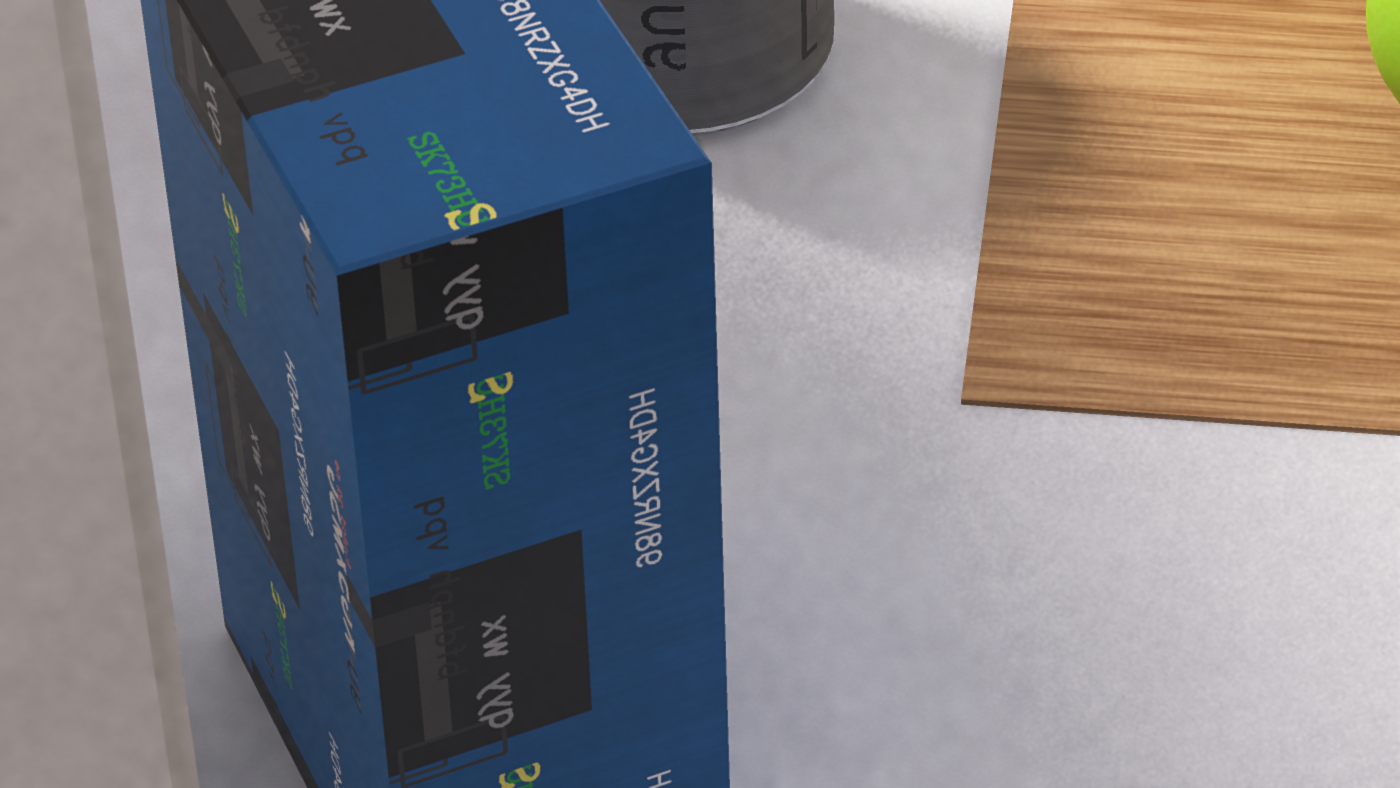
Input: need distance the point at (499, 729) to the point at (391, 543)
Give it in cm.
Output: 5.2 cm
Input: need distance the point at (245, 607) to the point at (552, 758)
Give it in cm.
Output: 8.7 cm
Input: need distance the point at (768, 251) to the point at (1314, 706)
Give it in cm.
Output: 16.0 cm
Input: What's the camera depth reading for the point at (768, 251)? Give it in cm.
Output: 92.6 cm
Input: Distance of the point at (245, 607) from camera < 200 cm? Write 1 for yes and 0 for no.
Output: 1
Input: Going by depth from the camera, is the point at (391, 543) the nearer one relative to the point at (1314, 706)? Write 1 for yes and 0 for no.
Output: 1
